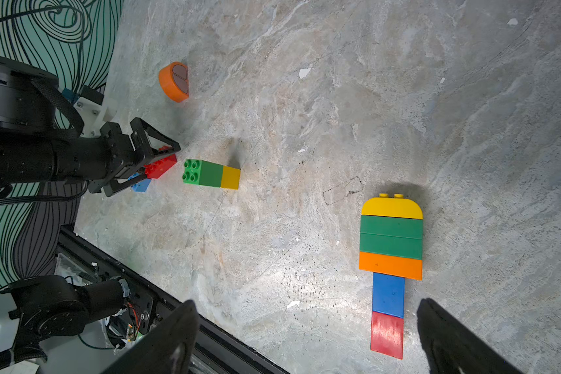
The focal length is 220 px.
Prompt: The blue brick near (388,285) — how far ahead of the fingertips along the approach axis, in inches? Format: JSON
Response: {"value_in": 4.2}

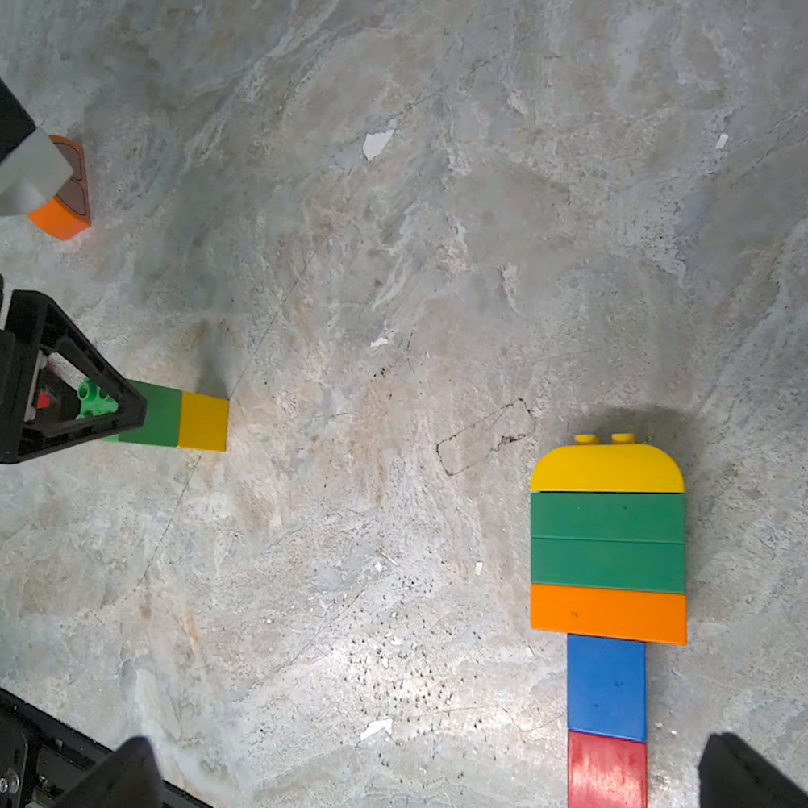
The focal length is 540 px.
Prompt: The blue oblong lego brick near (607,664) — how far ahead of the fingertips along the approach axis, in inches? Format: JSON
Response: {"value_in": 4.3}

